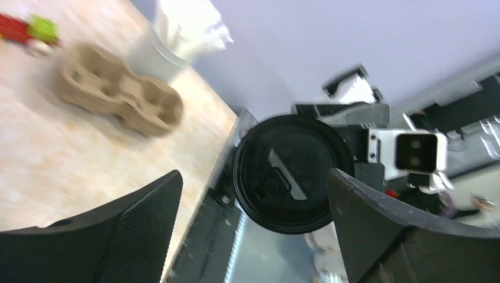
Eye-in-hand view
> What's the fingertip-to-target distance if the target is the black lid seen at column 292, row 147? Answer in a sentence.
The black lid lies roughly 0.059m from the fingertips.
